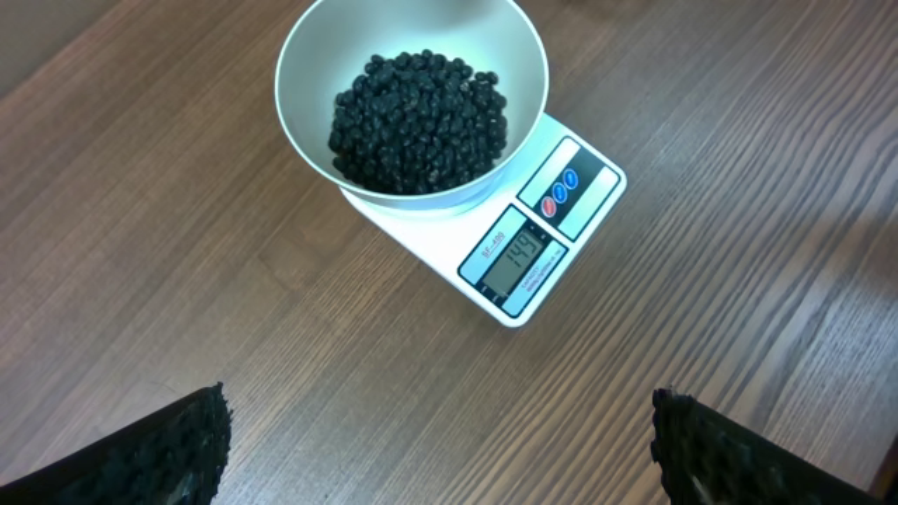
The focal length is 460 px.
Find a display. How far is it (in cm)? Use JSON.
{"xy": [525, 247], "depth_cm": 33.5}
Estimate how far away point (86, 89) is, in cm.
39.8
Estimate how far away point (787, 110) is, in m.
0.384
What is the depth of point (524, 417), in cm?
32.3
